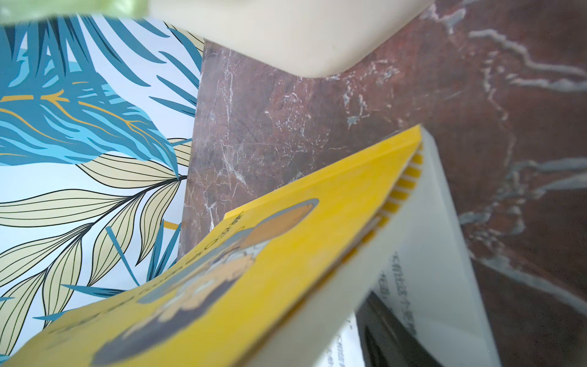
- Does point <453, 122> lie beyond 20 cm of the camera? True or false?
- False.
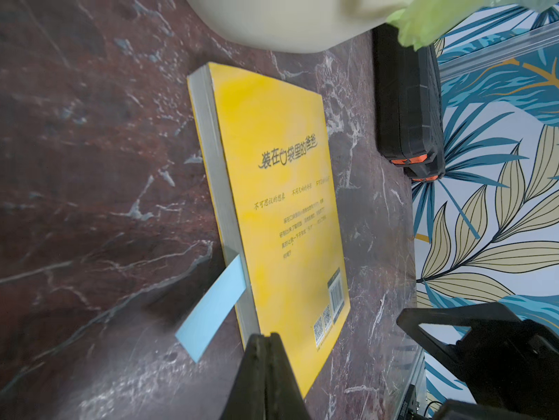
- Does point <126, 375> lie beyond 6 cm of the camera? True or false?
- True.
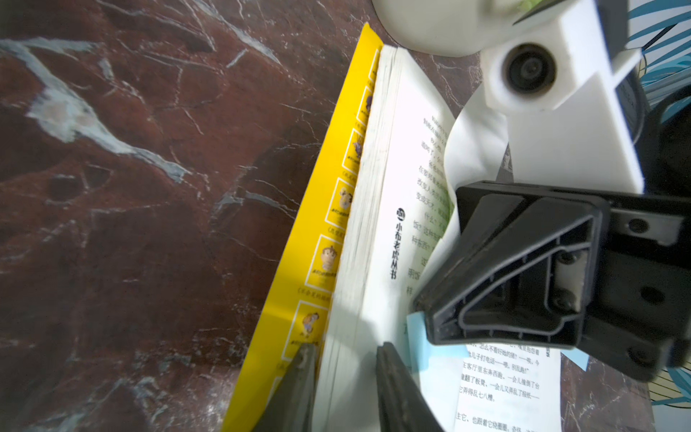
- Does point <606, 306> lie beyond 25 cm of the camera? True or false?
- False.
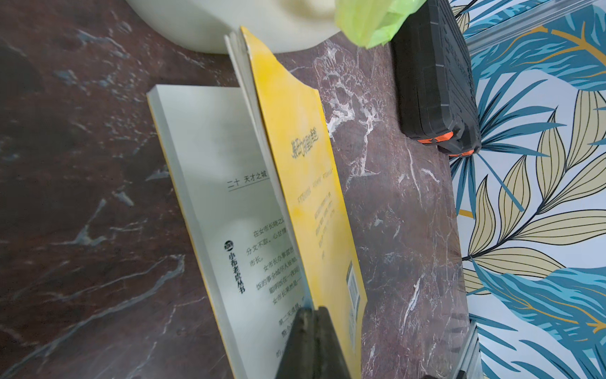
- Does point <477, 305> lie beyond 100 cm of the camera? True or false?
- False.
